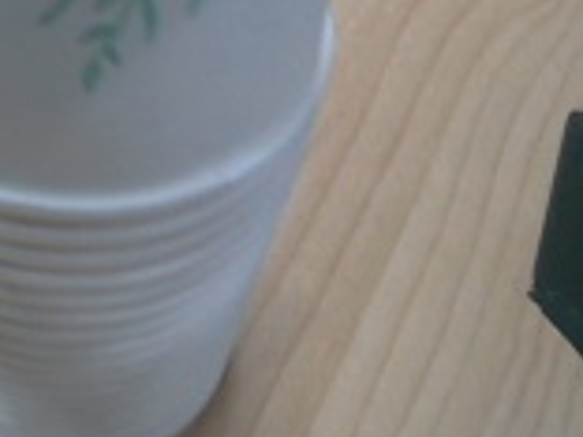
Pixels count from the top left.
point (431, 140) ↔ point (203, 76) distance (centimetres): 17
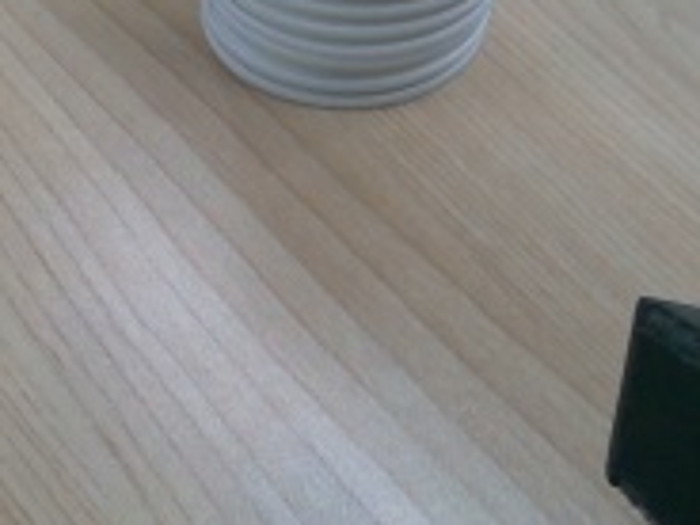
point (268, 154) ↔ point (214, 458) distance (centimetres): 7
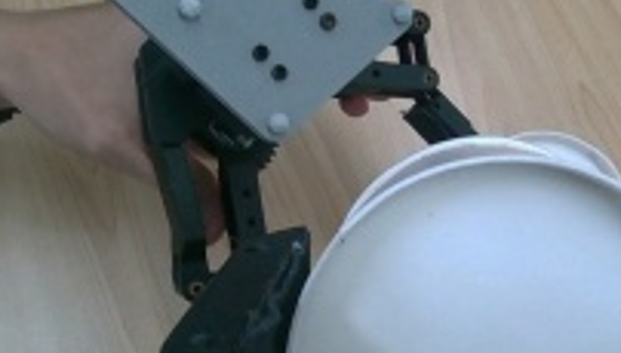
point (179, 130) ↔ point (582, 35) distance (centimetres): 28
